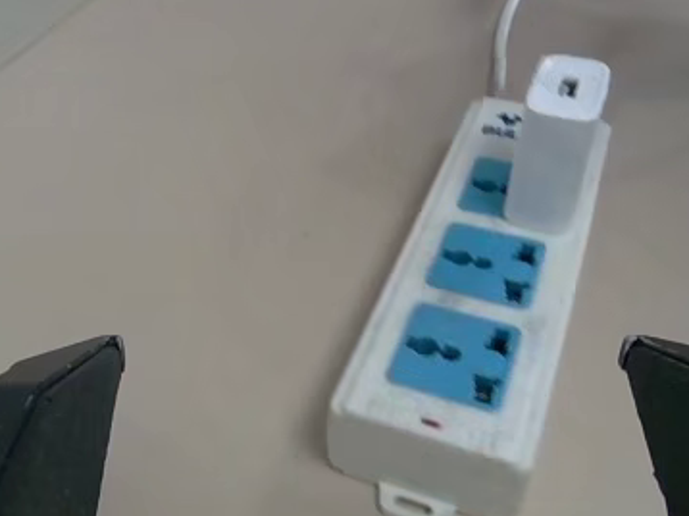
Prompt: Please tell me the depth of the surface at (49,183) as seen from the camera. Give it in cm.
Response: Measured from the camera, the surface at (49,183) is 33.8 centimetres away.

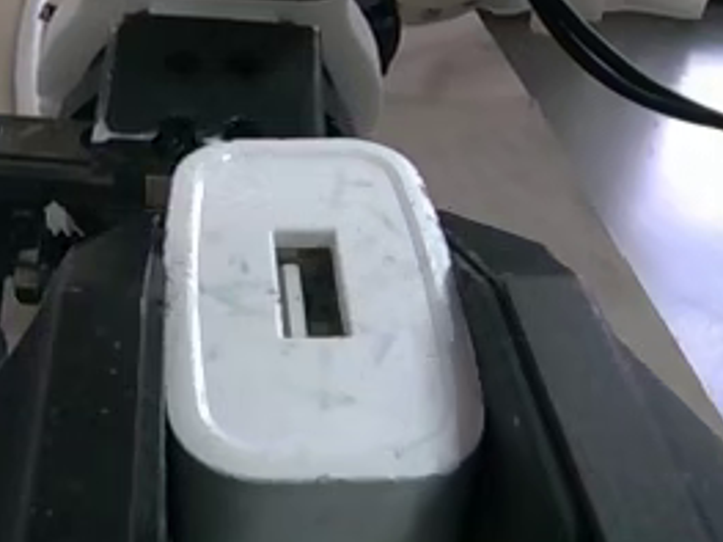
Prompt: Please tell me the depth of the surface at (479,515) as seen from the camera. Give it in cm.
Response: Measured from the camera, the surface at (479,515) is 7.7 centimetres away.

